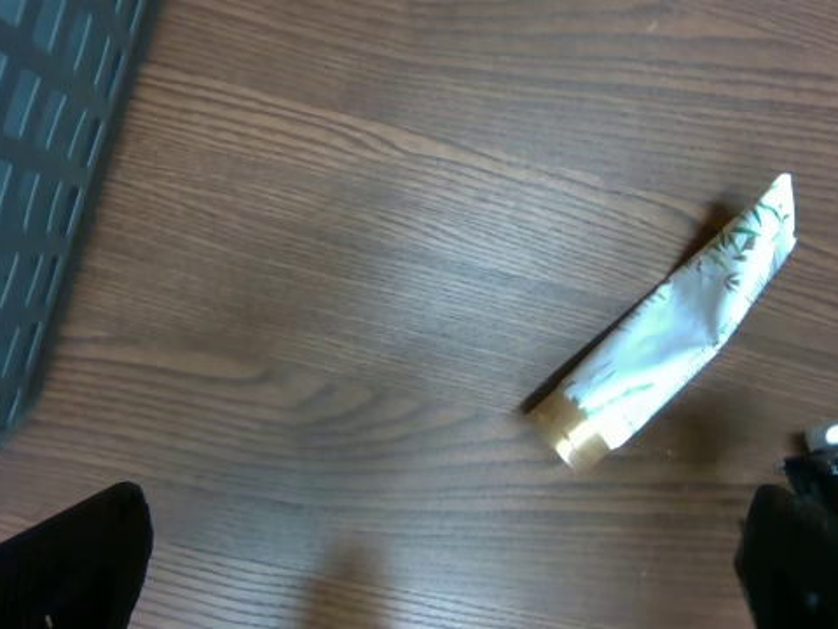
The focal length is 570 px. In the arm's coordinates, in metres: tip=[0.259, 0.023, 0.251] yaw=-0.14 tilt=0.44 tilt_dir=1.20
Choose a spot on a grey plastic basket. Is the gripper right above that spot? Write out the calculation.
Grey plastic basket: pixel (7, 72)
Going straight down, the gripper lands at: (393, 359)
Error right in the image ≈ -0.151 m
Error up in the image ≈ 0.122 m
Image right, in the arm's axes = (cos(yaw), sin(yaw)) = (cos(-0.14), sin(-0.14)) = (0.990, -0.140)
Image up, in the arm's axes = (-sin(yaw), cos(yaw)) = (0.140, 0.990)
Move = error right × image right + error up × image up = -0.151 × (0.990, -0.140) + 0.122 × (0.140, 0.990) = (-0.132, 0.142) m
New position = tip + move = (0.259, 0.023) + (-0.132, 0.142) = (0.127, 0.165) m
Length of the move = √((-0.132)² + 0.142²) = 0.194 m
Lined up (within 0.02 m)? 0.194 ≥ 0.02, so no
